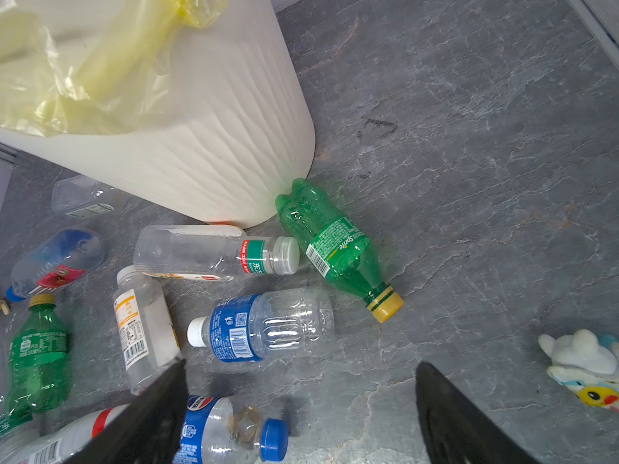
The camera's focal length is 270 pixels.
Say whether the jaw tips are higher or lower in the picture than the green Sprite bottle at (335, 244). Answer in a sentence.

The jaw tips are lower in the picture.

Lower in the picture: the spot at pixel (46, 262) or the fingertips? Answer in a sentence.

The fingertips are lower in the picture.

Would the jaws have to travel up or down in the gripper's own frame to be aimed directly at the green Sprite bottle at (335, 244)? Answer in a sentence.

In the end effector's frame, pointing straight at the green Sprite bottle at (335, 244) requires the gripper to move down.

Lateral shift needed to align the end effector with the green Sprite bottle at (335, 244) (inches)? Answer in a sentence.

The left/right gap between the gripper fingers and the green Sprite bottle at (335, 244) measures 1.4 inches to the right.

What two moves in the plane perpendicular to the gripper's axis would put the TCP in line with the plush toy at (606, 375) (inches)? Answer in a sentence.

The in-plane displacement from the gripper axis to the plush toy at (606, 375) amounts to 8.1 inches to the right and 3.0 inches down.

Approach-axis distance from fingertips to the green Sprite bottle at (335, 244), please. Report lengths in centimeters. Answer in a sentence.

Ignoring sideways offset, the green Sprite bottle at (335, 244) is ahead of the fingertips along the tool axis by 15.8 centimeters.

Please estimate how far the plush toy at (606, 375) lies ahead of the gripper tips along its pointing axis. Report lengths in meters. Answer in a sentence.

Along where the gripper points, the separation between its tips and the plush toy at (606, 375) is 0.052 meters.

